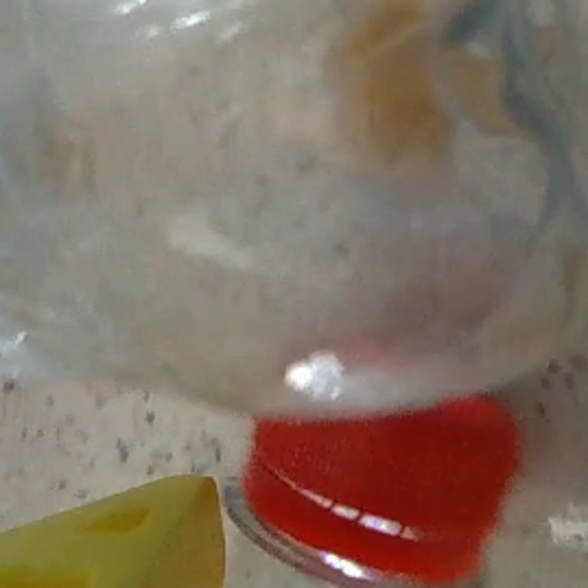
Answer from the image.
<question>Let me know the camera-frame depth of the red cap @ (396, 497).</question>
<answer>9.2 cm</answer>
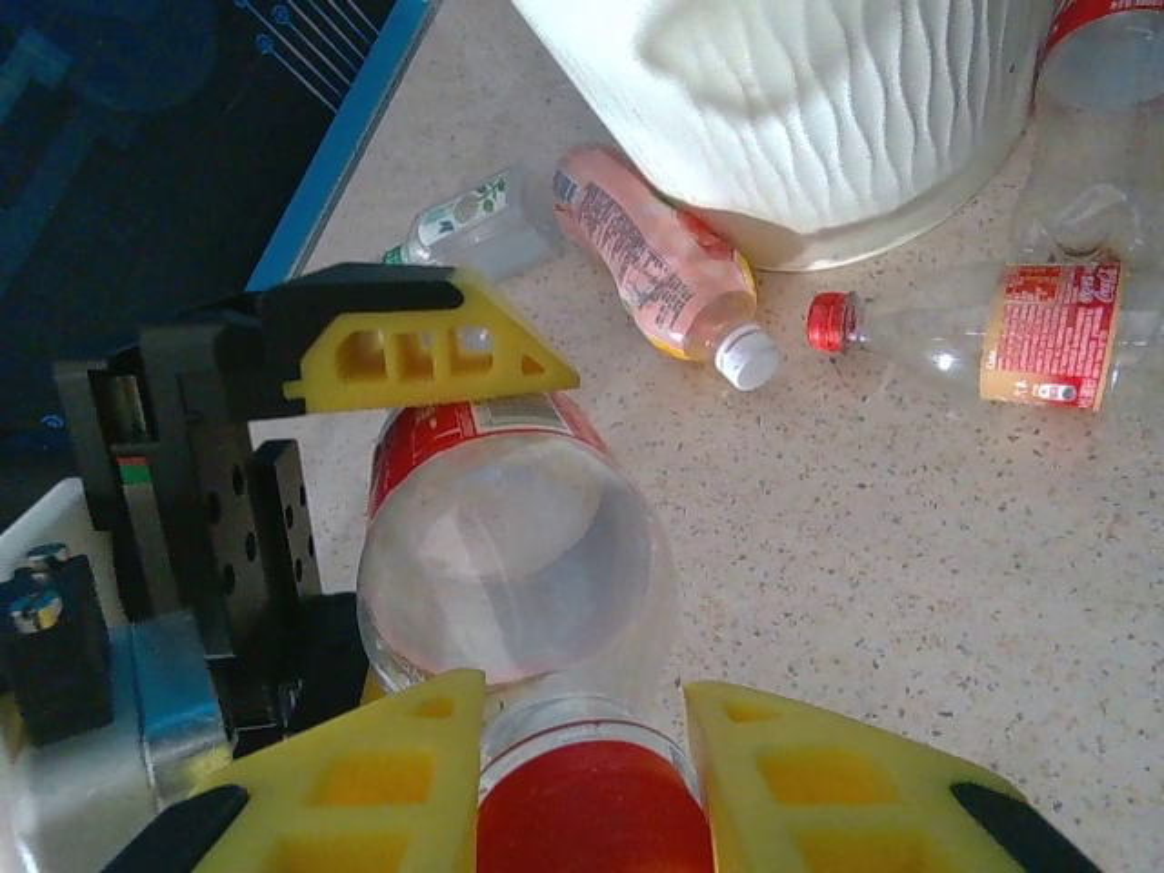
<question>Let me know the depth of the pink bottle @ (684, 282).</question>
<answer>37.5 cm</answer>
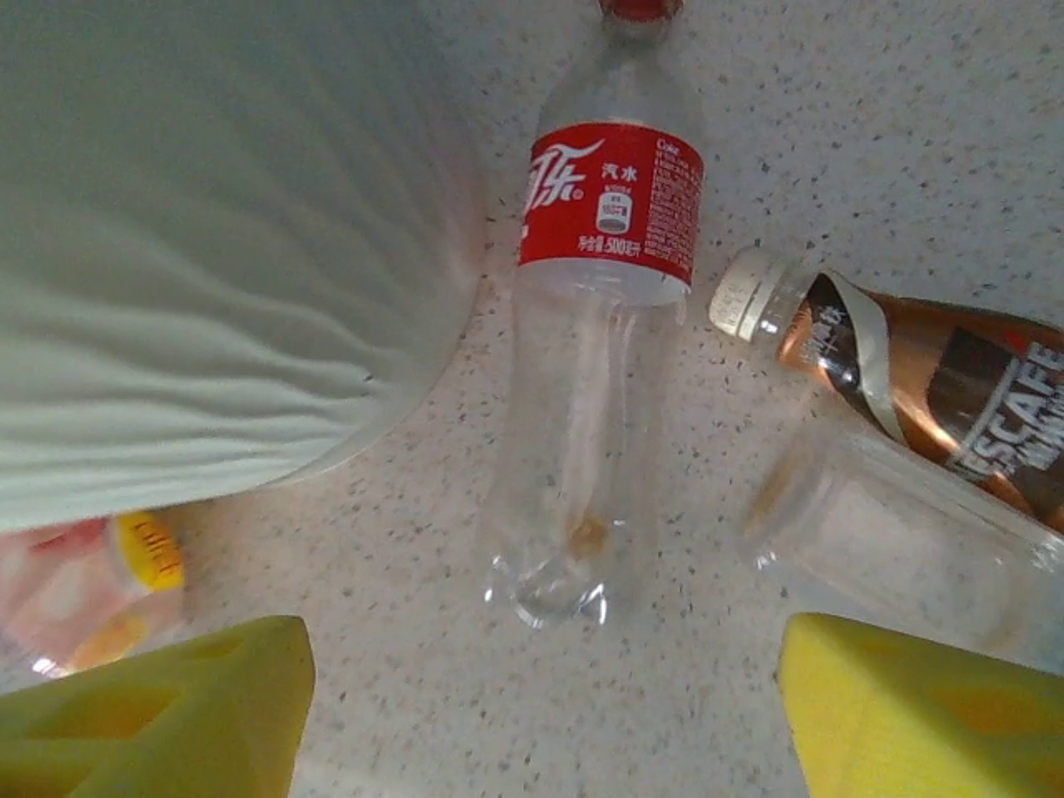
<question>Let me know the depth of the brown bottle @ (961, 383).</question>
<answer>19.2 cm</answer>
